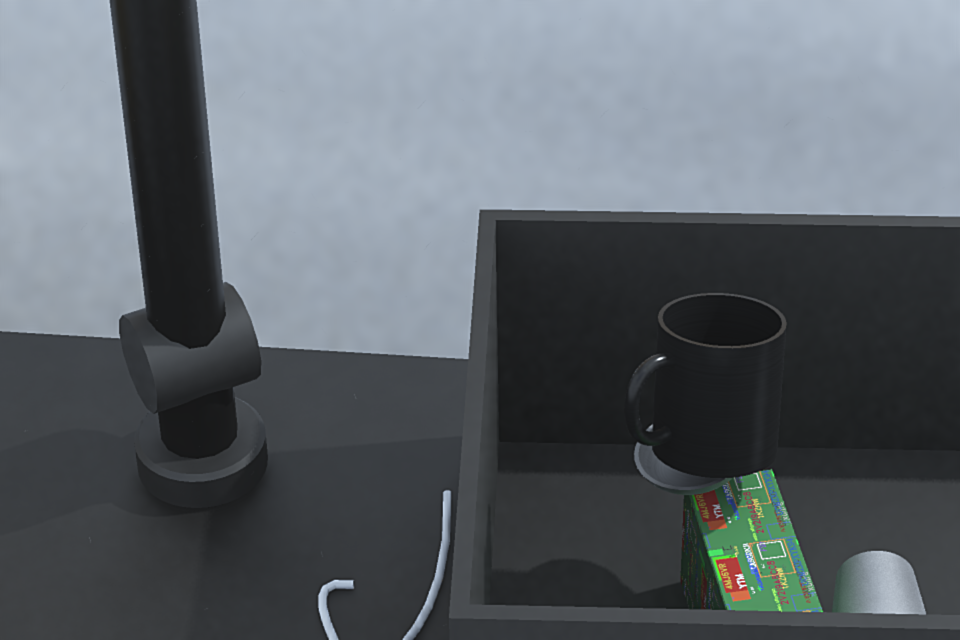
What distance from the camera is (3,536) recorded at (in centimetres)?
208.1

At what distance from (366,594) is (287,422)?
7.71 inches

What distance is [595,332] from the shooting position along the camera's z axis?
206.8cm

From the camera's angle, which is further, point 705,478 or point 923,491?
point 923,491

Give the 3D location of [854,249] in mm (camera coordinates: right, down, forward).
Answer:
(267, -50, 2006)

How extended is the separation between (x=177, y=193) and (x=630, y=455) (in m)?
0.426

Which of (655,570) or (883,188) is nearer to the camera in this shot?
(655,570)

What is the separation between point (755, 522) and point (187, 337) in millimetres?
426

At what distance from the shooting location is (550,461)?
2.127m

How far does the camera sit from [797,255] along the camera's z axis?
6.600ft

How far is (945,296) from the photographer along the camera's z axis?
6.660ft

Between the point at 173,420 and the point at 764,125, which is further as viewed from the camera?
the point at 764,125

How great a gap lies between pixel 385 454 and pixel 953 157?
58.2 cm

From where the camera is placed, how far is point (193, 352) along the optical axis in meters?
2.019

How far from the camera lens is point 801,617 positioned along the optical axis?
1705mm

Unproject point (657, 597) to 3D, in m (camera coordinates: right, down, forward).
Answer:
(0.127, 0.199, 2.018)

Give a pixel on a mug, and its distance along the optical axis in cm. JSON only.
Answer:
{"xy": [713, 386], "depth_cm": 186.6}

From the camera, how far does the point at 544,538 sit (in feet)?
6.776
